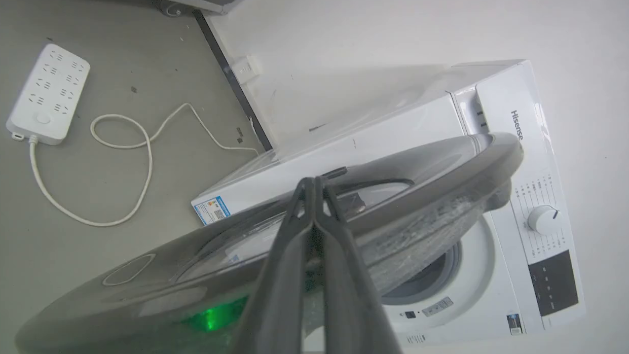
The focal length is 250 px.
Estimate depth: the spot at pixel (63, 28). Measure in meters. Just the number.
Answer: 0.583
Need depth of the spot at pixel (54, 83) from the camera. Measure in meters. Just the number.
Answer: 0.517
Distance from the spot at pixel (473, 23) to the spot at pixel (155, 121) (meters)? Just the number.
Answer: 1.105
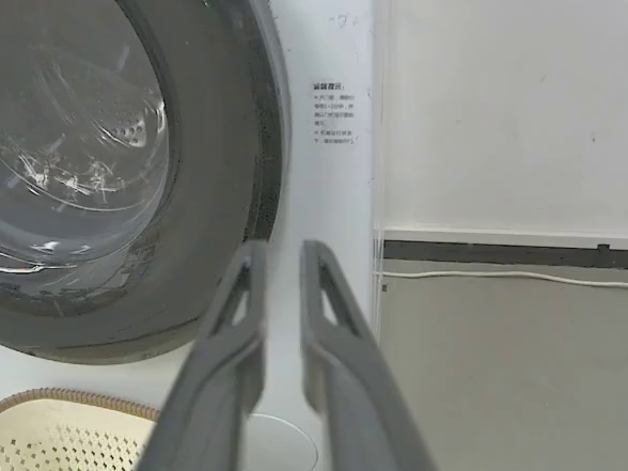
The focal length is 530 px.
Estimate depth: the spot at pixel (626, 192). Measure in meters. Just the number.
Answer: 0.930
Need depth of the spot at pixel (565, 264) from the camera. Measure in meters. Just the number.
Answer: 1.006
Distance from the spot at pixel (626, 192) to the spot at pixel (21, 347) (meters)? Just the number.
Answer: 0.949
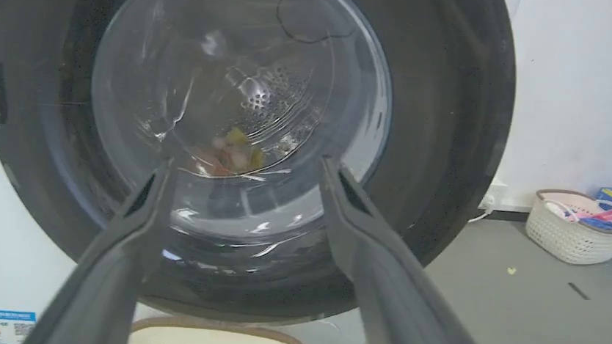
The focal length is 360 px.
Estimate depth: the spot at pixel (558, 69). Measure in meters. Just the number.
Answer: 1.160
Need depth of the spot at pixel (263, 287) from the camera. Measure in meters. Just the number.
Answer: 0.443
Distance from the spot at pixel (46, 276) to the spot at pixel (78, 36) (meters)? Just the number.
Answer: 0.324
